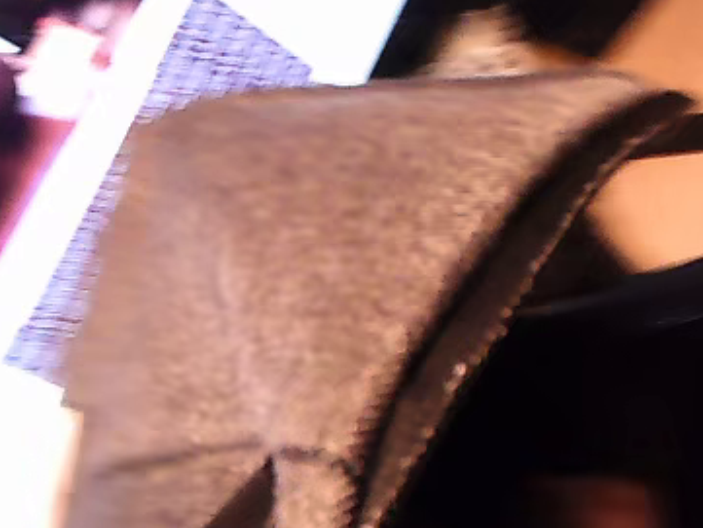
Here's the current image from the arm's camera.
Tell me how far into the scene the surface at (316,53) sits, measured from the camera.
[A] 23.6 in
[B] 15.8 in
A
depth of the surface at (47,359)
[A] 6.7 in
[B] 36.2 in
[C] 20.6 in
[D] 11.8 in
C
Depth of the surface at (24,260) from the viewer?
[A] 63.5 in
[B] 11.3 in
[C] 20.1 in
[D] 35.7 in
C
